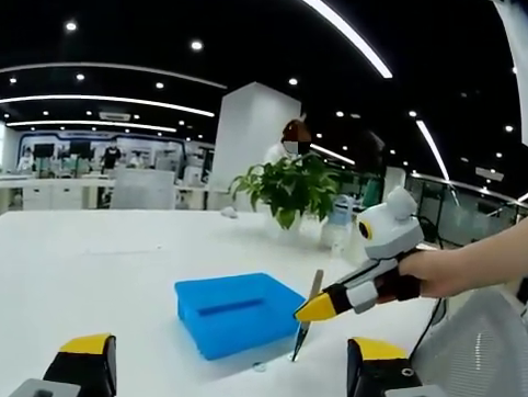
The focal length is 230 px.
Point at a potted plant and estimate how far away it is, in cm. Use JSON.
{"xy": [298, 188], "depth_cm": 73.9}
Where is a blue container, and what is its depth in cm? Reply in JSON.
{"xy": [232, 315], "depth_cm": 34.7}
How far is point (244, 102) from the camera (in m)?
3.03
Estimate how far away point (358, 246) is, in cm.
64.3
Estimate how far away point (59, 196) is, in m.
1.97
